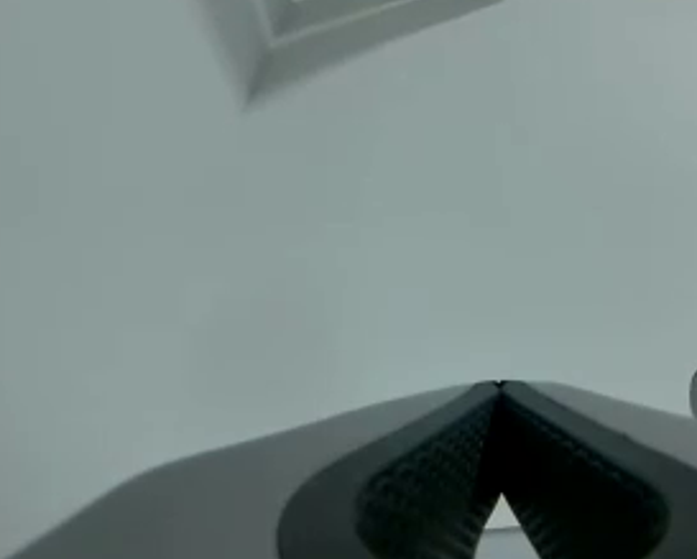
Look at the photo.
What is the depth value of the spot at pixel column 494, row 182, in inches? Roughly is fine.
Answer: 26
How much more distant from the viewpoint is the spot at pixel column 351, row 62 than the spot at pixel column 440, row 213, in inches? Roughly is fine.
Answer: 5
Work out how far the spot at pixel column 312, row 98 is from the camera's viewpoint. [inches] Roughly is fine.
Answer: 31
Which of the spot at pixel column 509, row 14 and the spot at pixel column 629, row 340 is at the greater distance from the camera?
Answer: spot at pixel column 509, row 14
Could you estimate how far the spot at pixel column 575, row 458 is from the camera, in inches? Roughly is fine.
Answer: 3
